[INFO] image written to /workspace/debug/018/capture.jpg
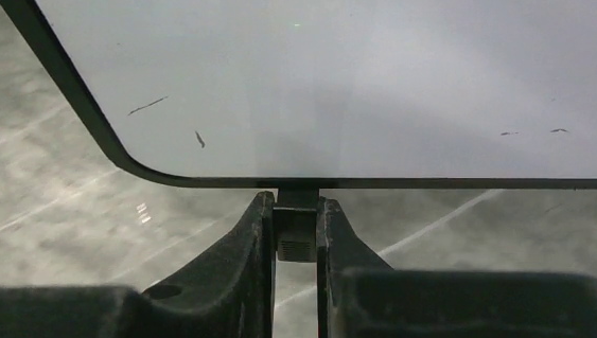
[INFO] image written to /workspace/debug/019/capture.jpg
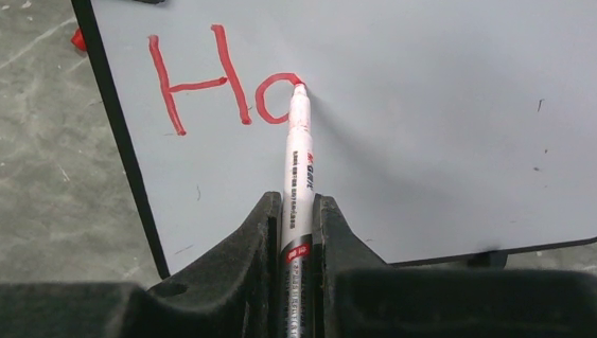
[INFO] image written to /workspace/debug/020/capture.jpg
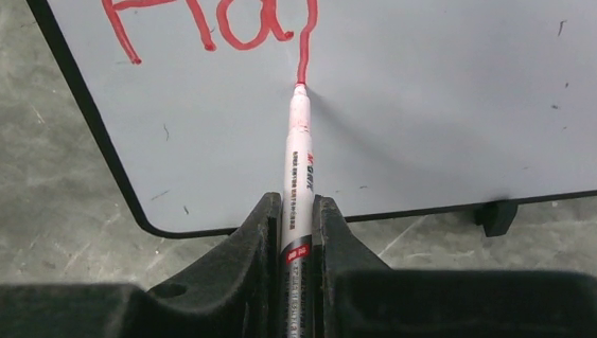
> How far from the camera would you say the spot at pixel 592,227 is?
30.3 cm
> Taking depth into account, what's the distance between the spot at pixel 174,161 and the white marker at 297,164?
8.7 cm
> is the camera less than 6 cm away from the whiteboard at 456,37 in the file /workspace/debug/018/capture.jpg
No
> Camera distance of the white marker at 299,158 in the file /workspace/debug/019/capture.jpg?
15.4 cm
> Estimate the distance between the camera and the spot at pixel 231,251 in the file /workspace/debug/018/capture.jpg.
10.2 cm
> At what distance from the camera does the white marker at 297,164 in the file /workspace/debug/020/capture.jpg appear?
15.3 cm
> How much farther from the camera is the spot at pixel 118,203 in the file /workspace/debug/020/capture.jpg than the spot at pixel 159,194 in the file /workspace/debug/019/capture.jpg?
6.2 cm
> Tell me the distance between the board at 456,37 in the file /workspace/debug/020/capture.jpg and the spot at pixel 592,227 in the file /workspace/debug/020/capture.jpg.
20.5 cm
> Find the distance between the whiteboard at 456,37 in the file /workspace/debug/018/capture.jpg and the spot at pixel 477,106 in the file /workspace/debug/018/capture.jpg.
2.5 cm
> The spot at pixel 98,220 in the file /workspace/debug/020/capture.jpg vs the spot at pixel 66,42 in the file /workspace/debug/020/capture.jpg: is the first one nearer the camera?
No
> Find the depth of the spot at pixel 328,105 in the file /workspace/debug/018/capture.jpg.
10.7 cm
